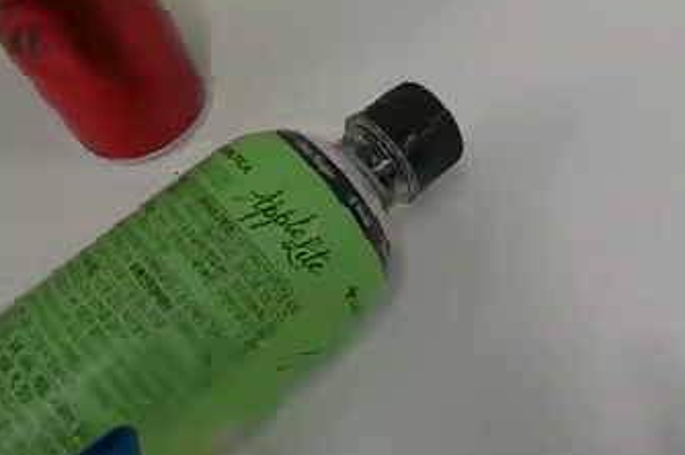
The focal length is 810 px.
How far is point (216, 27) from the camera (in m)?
0.334
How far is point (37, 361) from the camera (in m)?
0.186
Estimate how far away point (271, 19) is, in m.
0.333
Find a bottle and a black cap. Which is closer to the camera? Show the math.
Bottle: at (204, 310), depth ≈ 19.4 cm
Black cap: at (425, 132), depth ≈ 23.8 cm
Depths: 19.4 < 23.8
Closer to the camera: bottle
